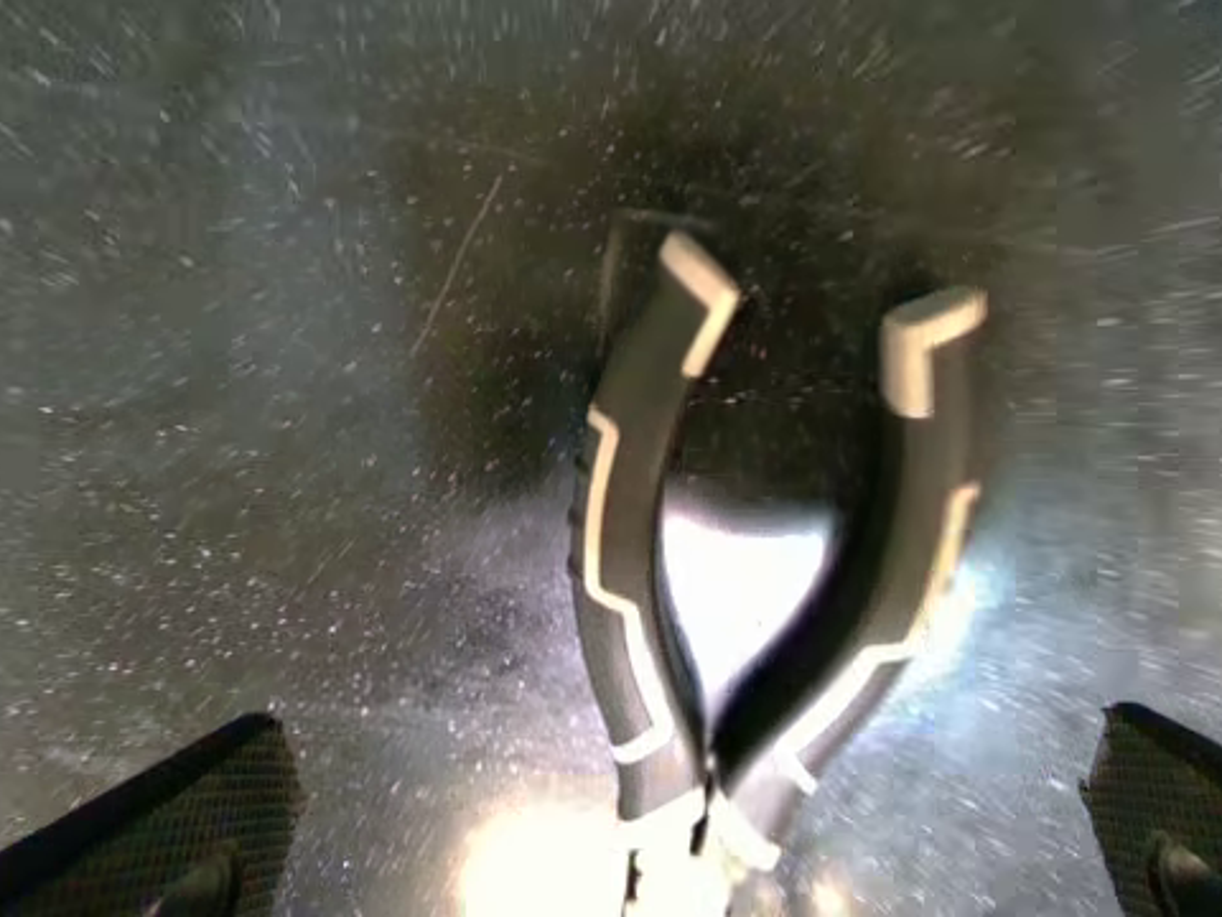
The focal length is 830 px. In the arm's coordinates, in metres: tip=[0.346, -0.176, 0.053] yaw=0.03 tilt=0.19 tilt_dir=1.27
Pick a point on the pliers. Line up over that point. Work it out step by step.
Pliers: at (716, 778)
Where the gripper would land: (675, 643)
Offset right in the picture ≈ 0.006 m
Offset up in the picture ≈ -0.027 m
Picture right, in the arm's axes = (cos(yaw), sin(yaw)) = (cos(0.03), sin(0.03)) = (1.000, 0.030)
Picture up, in the arm's axes = (-sin(yaw), cos(yaw)) = (-0.030, 1.000)
Move = offset right × picture right + offset up × picture up = 0.006 × (1.000, 0.030) + (-0.027) × (-0.030, 1.000) = (0.007, -0.027) m
Target = tip + move = (0.346, -0.176) + (0.007, -0.027) = (0.353, -0.203) m
Length of the move = √(0.007² + (-0.027)²) = 0.028 m
Already lined up (within 0.02 m)? 0.028 ≥ 0.02, so no
